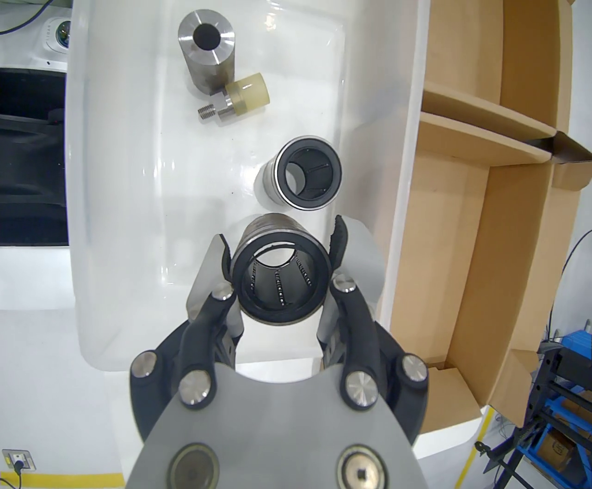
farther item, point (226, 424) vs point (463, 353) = point (463, 353)
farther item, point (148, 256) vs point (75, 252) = point (148, 256)
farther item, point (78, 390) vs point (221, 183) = point (78, 390)
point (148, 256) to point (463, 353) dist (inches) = 16.2
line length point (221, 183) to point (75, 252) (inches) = 4.8
